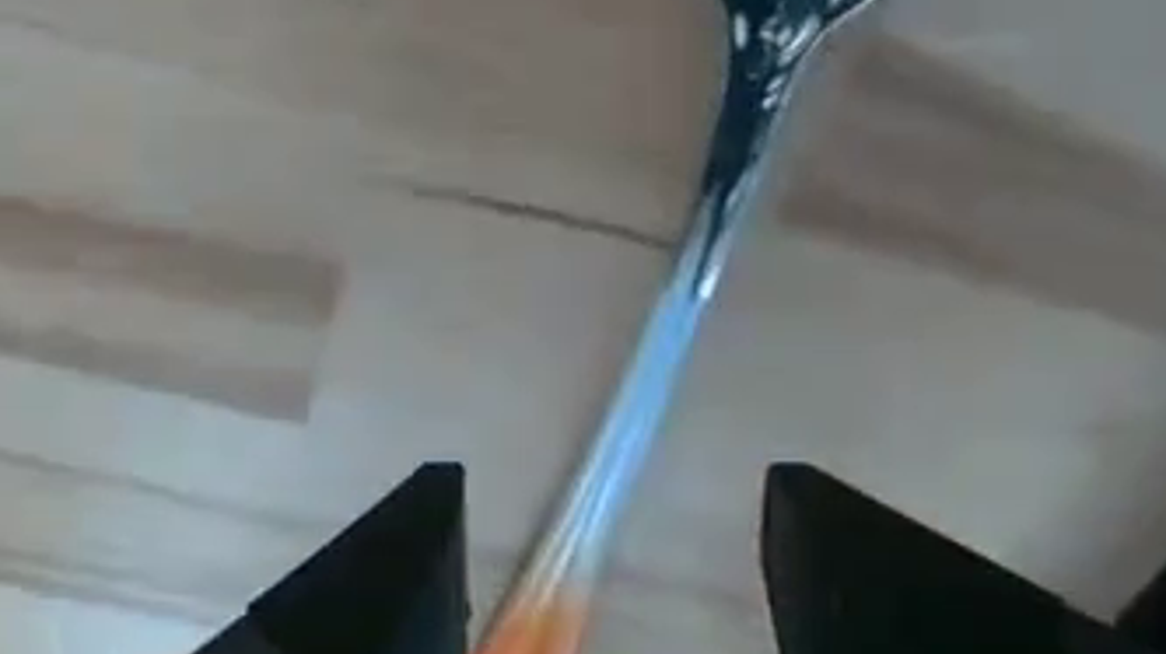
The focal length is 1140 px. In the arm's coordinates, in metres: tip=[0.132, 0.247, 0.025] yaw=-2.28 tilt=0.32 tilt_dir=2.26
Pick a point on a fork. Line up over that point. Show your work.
Fork: at (709, 257)
Where the gripper would land: (621, 302)
Offset right in the picture ≈ 0.009 m
Offset up in the picture ≈ 0.008 m
Picture right, in the arm's axes = (cos(yaw), sin(yaw)) = (cos(-2.28), sin(-2.28)) = (-0.651, -0.759)
Picture up, in the arm's axes = (-sin(yaw), cos(yaw)) = (0.759, -0.651)
Move = offset right × picture right + offset up × picture up = 0.009 × (-0.651, -0.759) + 0.008 × (0.759, -0.651) = (0.000, -0.012) m
Target = tip + move = (0.132, 0.247) + (0.000, -0.012) = (0.132, 0.235) m
Distance to move = √(0.000² + (-0.012)²) = 0.012 m
Lined up already (within 0.02 m)? 0.012 < 0.02, so yes
